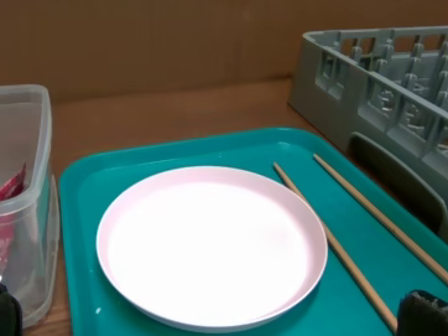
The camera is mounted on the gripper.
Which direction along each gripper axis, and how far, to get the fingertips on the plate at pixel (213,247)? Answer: right 0.2 in, then down 5.5 in, then forward 8.0 in
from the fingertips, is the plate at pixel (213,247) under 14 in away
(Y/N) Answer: Y
